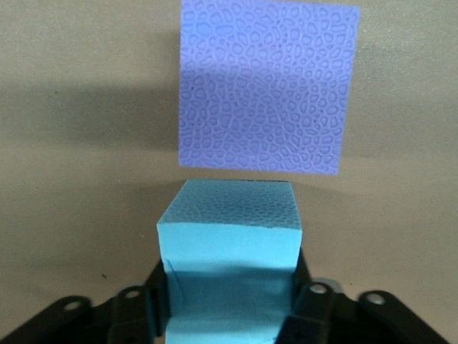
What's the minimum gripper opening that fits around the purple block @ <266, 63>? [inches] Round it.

~2 inches.

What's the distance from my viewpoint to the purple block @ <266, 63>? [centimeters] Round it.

~10 centimeters.

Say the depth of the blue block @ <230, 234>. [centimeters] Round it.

~12 centimeters.

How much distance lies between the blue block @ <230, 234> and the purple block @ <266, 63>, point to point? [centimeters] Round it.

~7 centimeters.

